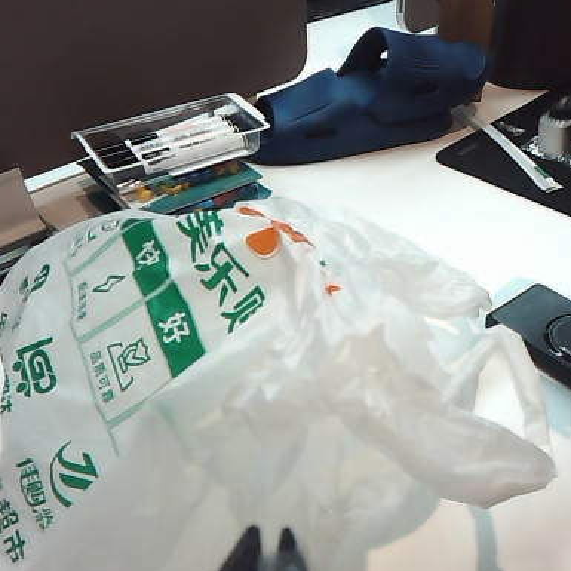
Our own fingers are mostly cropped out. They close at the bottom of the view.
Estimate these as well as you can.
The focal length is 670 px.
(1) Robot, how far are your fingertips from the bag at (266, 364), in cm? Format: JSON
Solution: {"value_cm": 17.5}
